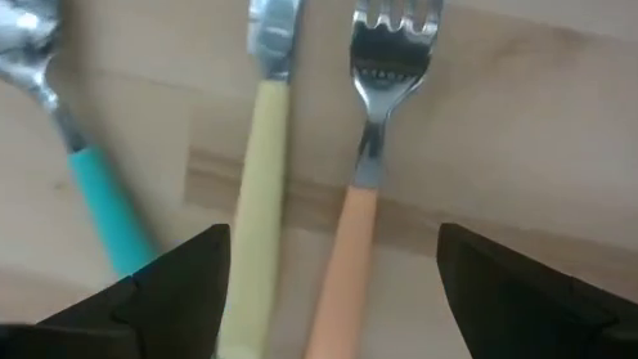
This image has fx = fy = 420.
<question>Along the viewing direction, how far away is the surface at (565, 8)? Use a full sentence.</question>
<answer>The depth of the surface at (565, 8) is 131 millimeters.</answer>
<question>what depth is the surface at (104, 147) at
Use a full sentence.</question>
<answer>From where the picture was taken, the surface at (104, 147) is about 153 millimeters away.</answer>
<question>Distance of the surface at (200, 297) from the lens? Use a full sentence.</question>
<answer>The camera sees the surface at (200, 297) at a depth of 81 millimeters.</answer>
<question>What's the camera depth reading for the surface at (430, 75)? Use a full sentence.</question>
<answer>The camera is separated from the surface at (430, 75) by 140 millimeters.</answer>
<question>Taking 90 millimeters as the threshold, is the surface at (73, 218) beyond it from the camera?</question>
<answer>Yes</answer>
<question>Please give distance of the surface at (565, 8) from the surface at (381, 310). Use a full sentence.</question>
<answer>Measured in 3D, the distance from the surface at (565, 8) to the surface at (381, 310) is 124 millimeters.</answer>
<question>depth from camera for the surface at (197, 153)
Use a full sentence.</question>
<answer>The camera is separated from the surface at (197, 153) by 153 millimeters.</answer>
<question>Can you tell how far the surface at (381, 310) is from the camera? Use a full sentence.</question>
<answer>The surface at (381, 310) has a depth from the camera of 171 millimeters.</answer>
